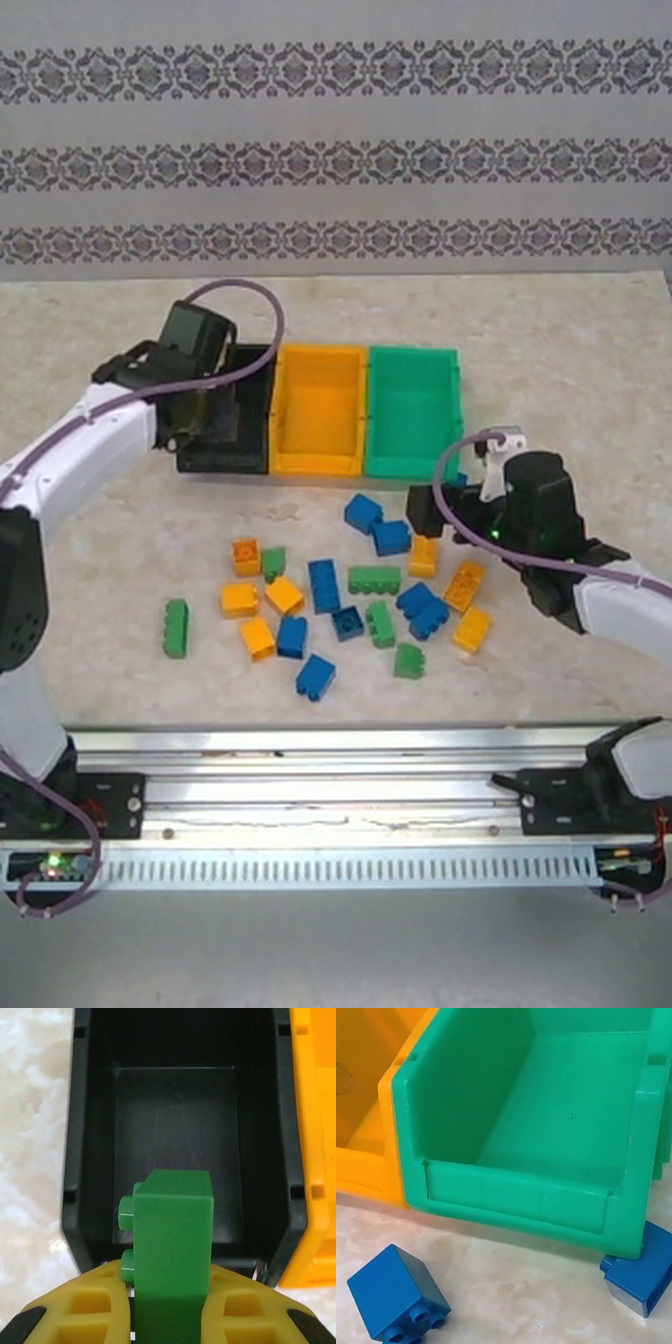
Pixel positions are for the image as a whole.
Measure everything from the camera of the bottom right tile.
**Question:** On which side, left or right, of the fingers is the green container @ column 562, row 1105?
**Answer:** Right

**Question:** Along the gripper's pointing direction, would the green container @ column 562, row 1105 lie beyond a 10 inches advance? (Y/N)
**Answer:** N

